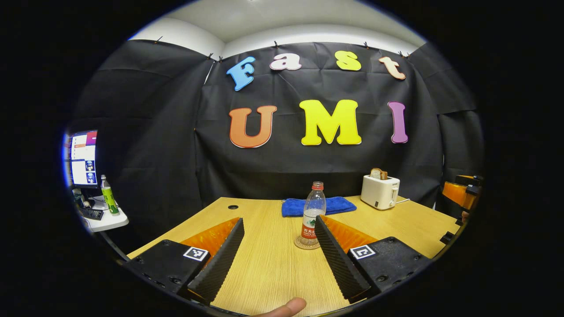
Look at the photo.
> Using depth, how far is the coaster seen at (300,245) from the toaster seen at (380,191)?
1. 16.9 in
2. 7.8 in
1.
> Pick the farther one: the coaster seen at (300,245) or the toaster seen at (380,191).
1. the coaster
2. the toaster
2.
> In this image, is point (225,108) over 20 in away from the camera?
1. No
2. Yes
2.
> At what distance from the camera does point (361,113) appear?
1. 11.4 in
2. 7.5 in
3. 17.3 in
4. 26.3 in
4.
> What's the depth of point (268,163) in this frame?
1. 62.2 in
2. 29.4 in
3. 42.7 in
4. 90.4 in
2.
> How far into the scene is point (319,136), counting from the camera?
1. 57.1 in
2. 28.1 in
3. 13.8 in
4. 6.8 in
2.
